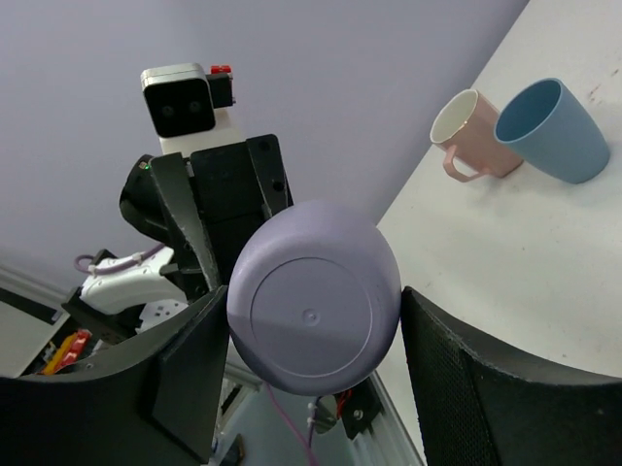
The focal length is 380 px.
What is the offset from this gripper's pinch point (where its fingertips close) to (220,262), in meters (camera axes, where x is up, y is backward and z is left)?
(0.004, -0.079, 0.057)

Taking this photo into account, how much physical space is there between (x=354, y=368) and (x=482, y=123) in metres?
0.444

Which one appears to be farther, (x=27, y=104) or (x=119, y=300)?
(x=27, y=104)

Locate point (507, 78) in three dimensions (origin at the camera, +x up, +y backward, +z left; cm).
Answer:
(27.5, -64.6, -32.3)

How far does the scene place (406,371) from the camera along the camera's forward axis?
0.516 m

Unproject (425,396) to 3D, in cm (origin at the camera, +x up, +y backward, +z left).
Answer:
(-4.5, -10.8, -3.0)

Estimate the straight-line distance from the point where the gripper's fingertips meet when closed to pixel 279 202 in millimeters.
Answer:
79

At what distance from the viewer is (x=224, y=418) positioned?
3.262ft

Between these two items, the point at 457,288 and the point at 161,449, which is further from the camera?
the point at 457,288

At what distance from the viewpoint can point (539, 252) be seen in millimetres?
421

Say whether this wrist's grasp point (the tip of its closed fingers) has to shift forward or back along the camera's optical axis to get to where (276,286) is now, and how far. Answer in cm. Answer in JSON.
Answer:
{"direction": "back", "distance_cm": 3.5}

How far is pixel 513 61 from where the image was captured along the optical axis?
654 millimetres

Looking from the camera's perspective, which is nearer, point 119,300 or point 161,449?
point 161,449

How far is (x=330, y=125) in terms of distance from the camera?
2.486 ft

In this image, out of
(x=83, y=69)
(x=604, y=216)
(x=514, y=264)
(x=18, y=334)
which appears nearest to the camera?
(x=604, y=216)

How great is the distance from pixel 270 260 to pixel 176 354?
3.7 centimetres

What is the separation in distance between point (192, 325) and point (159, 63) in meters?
0.699

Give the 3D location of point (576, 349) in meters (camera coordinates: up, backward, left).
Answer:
(-0.099, -0.338, -0.231)

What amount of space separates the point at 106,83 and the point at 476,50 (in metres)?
0.704

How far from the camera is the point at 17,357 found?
286.6 centimetres

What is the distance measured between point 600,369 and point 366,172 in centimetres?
56.5

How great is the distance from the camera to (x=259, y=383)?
0.899 m

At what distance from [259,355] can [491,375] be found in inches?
2.90

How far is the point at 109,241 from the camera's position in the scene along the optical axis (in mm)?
753

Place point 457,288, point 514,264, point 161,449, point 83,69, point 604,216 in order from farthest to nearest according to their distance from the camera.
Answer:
point 83,69, point 457,288, point 514,264, point 604,216, point 161,449

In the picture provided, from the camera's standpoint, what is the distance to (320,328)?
116mm

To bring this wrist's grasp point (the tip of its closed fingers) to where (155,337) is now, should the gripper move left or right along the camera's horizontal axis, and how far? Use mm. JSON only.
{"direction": "left", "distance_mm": 39}
